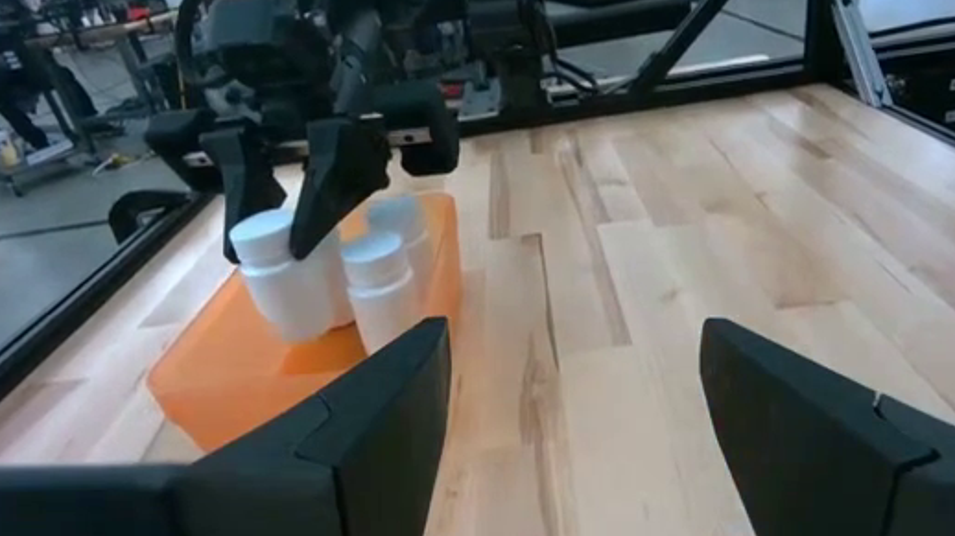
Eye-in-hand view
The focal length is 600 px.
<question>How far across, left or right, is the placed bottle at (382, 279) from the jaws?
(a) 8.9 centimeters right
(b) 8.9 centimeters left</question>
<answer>b</answer>
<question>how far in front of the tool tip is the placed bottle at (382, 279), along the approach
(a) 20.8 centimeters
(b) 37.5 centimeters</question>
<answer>a</answer>
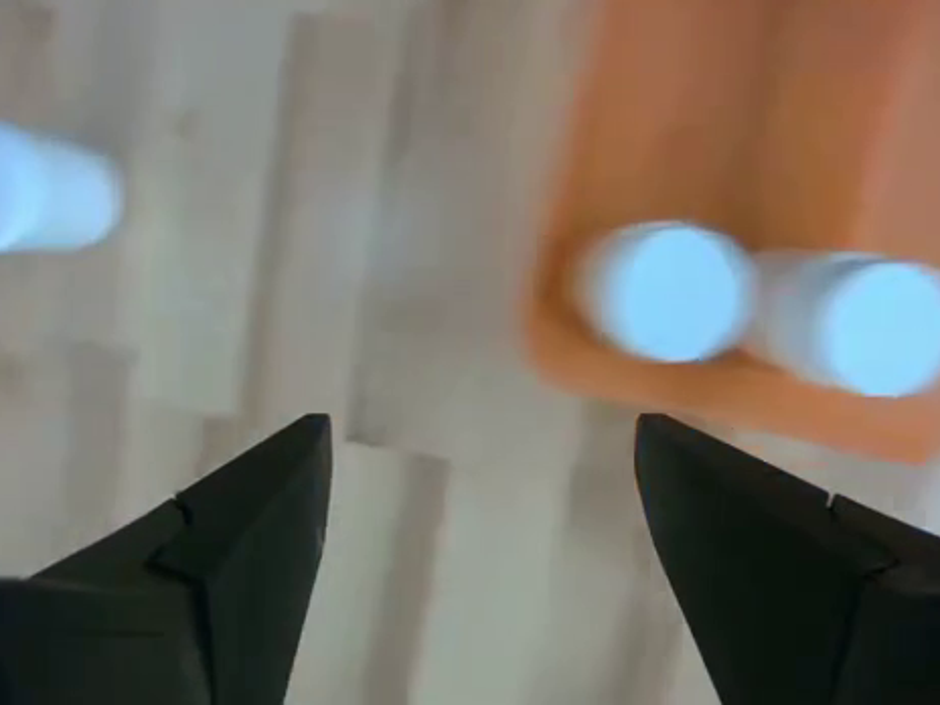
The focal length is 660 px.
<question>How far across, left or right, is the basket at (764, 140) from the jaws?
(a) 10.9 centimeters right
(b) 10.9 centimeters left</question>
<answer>a</answer>
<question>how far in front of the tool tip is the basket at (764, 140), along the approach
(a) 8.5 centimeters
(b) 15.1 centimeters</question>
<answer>b</answer>
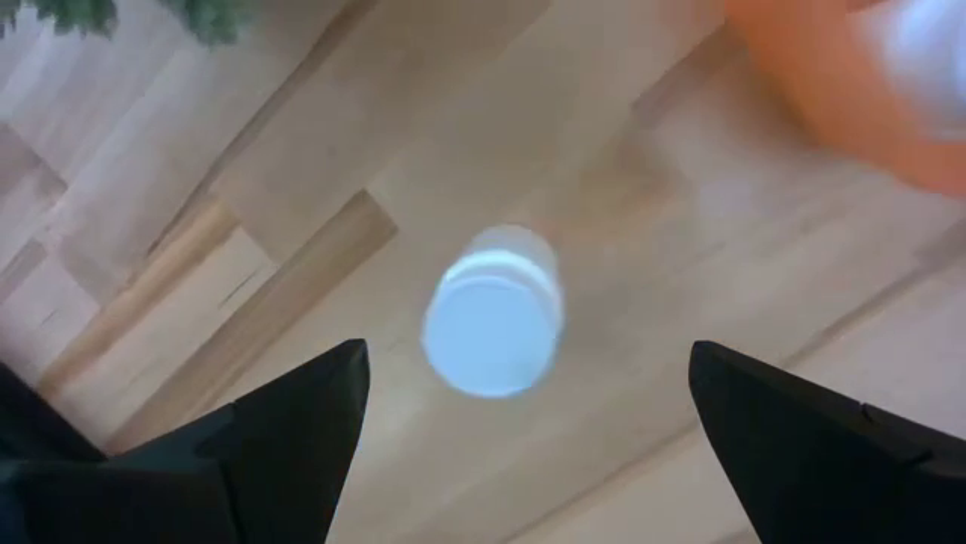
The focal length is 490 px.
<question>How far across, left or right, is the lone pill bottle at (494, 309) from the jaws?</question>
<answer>0.8 centimeters left</answer>
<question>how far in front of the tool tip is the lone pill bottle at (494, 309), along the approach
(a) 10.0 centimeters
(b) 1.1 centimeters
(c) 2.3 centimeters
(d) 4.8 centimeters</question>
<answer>c</answer>
